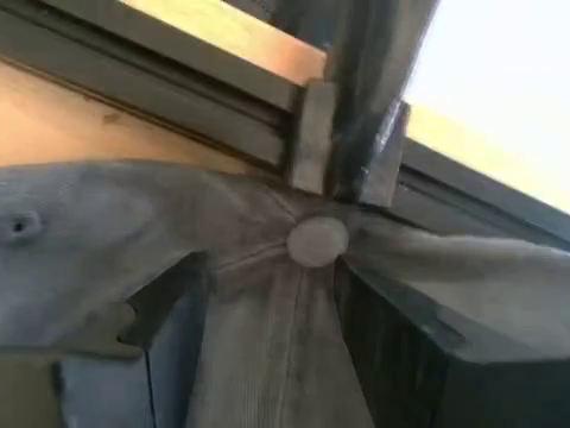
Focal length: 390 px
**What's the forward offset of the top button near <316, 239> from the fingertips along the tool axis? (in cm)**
1.0 centimetres

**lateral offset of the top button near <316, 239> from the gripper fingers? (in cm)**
1.4 centimetres right

